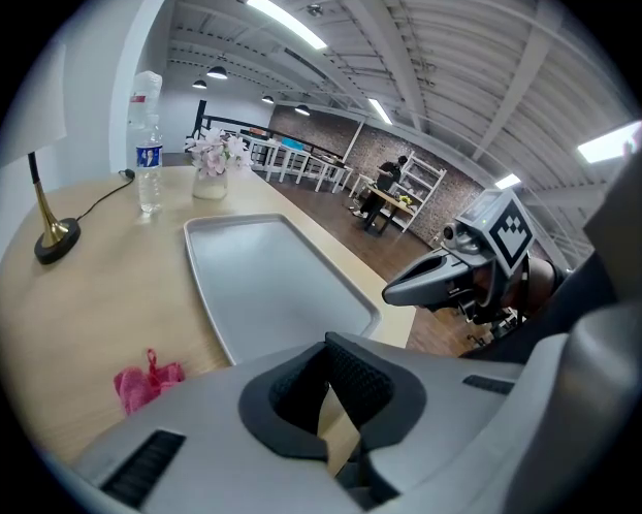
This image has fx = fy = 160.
Using depth, how far is the spot at pixel [277, 256] from the spot at pixel [388, 180]?

10.7 ft

Depth order question: does the spot at pixel [299, 120] come after the spot at pixel [448, 134] going away from the camera?

yes

Measure the straight-line distance from the spot at pixel [448, 134] to the spot at pixel [378, 127].

7.0 ft

Give me the range from the camera to the spot at pixel [277, 256].

1.1 ft

i need the depth for the spot at pixel [388, 180]

9.2 ft

Which of these two is further from the camera: the spot at pixel [378, 127], the spot at pixel [340, 328]?

the spot at pixel [378, 127]

the depth at the spot at pixel [364, 215]?

11.2 ft

Kindly provide the distance between the spot at pixel [364, 215] and the spot at pixel [340, 328].

11.4 ft

